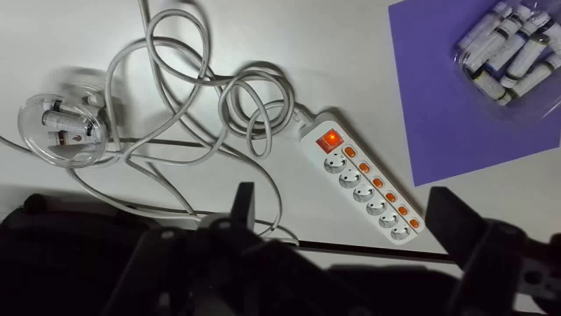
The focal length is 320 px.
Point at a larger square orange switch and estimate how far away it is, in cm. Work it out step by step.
Pixel: (330, 140)
Edges: (322, 148), (338, 134)
Size in pixels = sqrt((338 - 322)^2 + (148 - 134)^2) = 21 px
Physical size ≈ 3.5 cm
Distance from the camera = focal length * physical size / size in pixels = 320 * 3.5 / 21 = 53.3 cm
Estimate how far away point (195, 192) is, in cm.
61.0
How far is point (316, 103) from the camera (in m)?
0.528
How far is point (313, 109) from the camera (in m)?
0.533
